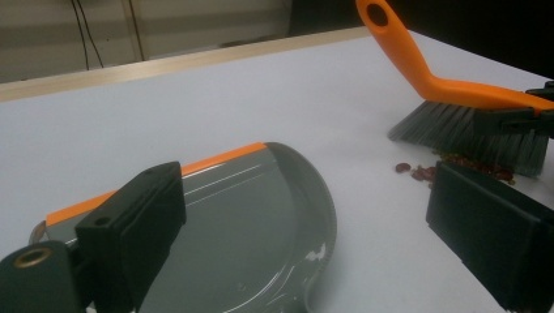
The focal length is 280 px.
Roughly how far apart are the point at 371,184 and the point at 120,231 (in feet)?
0.733

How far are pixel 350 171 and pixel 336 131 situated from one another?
0.063 m

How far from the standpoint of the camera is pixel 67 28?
1.093 metres

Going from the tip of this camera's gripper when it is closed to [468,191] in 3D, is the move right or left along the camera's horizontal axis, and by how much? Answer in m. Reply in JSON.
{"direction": "right", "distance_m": 0.041}

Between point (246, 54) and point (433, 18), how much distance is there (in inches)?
32.79

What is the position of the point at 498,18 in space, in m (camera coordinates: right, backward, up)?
(0.637, -0.810, 0.398)

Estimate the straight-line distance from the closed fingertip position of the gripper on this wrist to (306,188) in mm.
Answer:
108

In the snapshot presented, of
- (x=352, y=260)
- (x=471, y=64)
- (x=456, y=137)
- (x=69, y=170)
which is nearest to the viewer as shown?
(x=352, y=260)

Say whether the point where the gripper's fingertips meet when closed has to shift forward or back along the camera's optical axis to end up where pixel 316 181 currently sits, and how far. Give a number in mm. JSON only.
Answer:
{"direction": "forward", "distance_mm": 97}

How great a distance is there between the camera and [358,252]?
0.198 meters

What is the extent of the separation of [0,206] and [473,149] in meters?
0.406

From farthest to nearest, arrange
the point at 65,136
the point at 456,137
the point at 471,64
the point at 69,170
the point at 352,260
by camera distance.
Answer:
the point at 471,64, the point at 456,137, the point at 65,136, the point at 69,170, the point at 352,260

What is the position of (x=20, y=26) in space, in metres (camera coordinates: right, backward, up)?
(-0.928, -1.019, 0.470)

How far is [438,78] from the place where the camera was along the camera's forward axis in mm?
254

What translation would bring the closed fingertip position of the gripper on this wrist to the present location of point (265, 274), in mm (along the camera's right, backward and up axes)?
(-17, -65, -67)

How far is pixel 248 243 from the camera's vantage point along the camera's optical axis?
19.4 centimetres

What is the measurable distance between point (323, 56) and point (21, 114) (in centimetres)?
40.2

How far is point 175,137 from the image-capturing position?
27.6 cm

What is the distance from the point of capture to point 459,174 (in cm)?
7.9

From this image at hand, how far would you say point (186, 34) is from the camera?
56.11 inches

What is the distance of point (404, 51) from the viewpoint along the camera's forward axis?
0.784 feet

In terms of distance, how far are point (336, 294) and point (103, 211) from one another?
0.498ft

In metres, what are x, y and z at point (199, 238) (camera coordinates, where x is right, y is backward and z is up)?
(-0.053, -0.193, -0.055)

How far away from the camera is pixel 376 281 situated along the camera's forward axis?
0.599ft

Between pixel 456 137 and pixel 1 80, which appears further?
pixel 1 80

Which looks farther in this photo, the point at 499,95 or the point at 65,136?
the point at 65,136

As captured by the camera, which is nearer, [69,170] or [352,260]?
[352,260]
